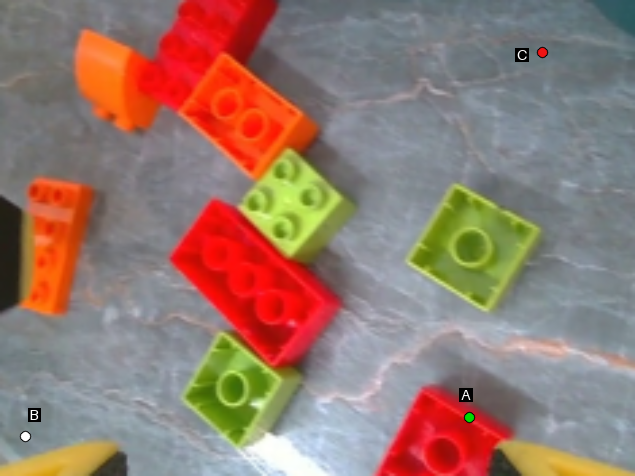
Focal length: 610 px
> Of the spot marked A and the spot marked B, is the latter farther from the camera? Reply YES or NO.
YES
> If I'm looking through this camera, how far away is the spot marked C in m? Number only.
0.222
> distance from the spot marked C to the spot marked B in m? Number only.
0.285
